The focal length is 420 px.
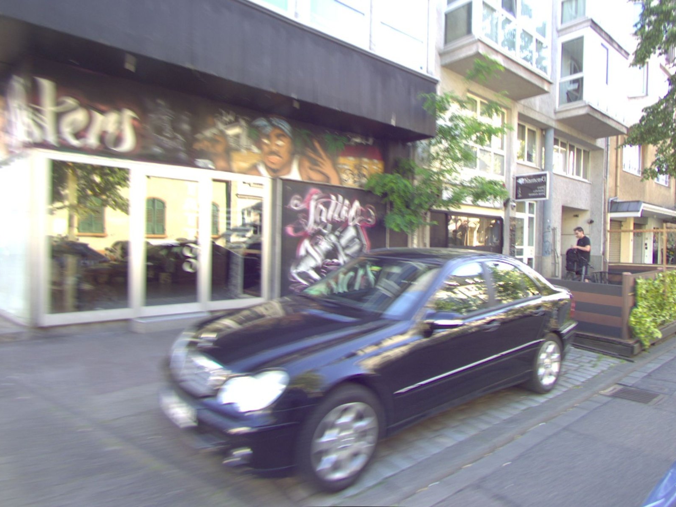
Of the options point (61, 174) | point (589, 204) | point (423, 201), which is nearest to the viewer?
point (423, 201)

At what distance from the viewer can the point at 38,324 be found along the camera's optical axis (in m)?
5.60

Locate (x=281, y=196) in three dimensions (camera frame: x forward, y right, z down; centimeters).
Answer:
(749, -99, -97)

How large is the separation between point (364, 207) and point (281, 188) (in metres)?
1.99

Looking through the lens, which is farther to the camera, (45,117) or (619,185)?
(619,185)

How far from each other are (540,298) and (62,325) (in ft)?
19.4

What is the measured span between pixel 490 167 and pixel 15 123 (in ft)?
35.7

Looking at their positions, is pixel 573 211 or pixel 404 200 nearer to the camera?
pixel 404 200

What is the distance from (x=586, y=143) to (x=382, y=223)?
12.6 m

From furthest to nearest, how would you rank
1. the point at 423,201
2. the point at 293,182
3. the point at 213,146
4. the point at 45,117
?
the point at 423,201
the point at 293,182
the point at 213,146
the point at 45,117

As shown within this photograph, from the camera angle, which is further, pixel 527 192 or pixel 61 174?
pixel 527 192

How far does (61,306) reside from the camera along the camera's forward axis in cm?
667

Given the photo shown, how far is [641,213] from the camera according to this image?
67.0ft

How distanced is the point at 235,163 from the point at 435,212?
5.37m

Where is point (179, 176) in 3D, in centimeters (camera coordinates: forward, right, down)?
(661, -245, -114)

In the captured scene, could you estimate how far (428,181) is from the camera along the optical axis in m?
8.70

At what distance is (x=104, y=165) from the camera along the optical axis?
5.99 m

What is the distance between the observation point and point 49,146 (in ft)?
18.3

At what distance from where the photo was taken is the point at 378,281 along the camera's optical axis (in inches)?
185

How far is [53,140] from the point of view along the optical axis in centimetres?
562

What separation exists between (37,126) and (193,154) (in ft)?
6.46

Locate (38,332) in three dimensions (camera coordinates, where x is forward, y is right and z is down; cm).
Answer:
(561, -385, 98)

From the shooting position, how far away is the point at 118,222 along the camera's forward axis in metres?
11.6
